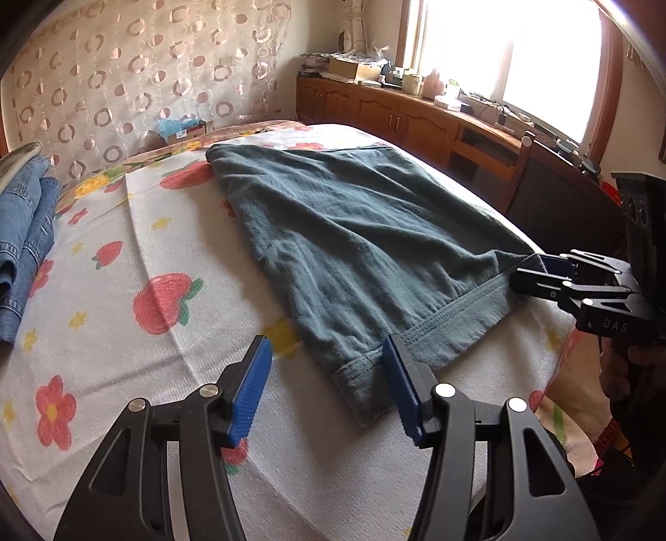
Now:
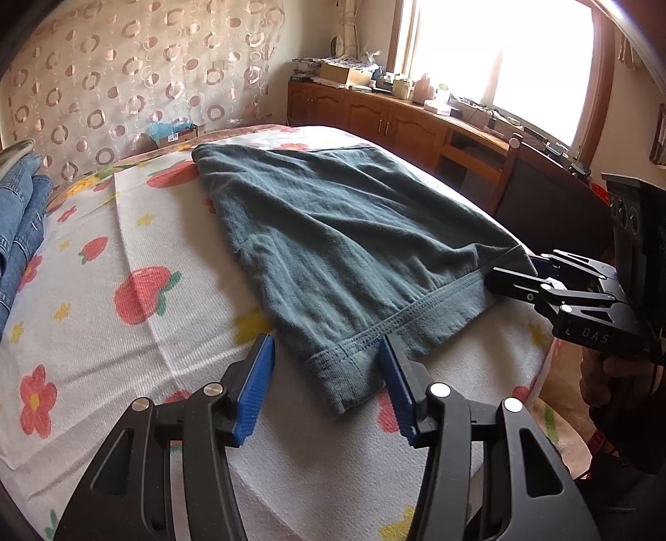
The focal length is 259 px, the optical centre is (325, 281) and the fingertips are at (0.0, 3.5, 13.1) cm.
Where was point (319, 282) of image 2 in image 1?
[345, 291]
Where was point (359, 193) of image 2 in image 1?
[378, 196]
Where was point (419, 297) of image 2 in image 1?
[441, 307]
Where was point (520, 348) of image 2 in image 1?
[537, 354]
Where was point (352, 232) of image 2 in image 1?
[375, 237]
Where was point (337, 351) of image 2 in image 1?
[365, 361]
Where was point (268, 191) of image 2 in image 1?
[289, 195]
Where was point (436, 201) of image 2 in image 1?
[454, 205]
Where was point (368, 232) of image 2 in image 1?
[391, 238]
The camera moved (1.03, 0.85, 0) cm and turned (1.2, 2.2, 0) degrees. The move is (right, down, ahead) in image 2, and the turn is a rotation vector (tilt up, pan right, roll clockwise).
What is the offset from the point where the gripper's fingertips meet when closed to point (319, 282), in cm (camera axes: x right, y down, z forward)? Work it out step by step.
Match in image 1: (345, 291)
Lens distortion: small
With the camera's turn undone = (345, 291) rotated by (-1.2, -2.2, 0) degrees = (335, 296)
Shift in x = 335 - 319 = 16 px
Pixels from centre = 335 - 325 = 10 px
Depth = (focal length * move right - pixels from centre * move ahead) / shift = (259 * 1.03 - 10 * 0) / 16 = (266.77 - 0) / 16 = 266.77 / 16 = 16.7 cm
Right of the camera = (x - centre x) * depth / focal length = (319 - 325) * 16.7 / 259 = -0.4 cm
Down from the camera = (y - centre y) * depth / focal length = (282 - 281) * 16.7 / 259 = 0.1 cm
From the fingertips = (right, down, depth) - fingertips = (-0.4, 0.1, 16.7) - (0.0, 3.5, 13.1) = (-0.4, -3.4, 3.6) cm
Between the fingers? no
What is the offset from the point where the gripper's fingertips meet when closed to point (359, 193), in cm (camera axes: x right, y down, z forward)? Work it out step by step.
Match in image 1: (378, 196)
Lens distortion: too large to triangulate
Depth by eye: about 24.2 cm
Right of the camera: about 3.3 cm
Down from the camera: about -8.6 cm
From the fingertips = (right, down, depth) - fingertips = (3.3, -8.6, 24.2) - (0.0, 3.5, 13.1) = (3.3, -12.1, 11.1) cm
Between the fingers? no
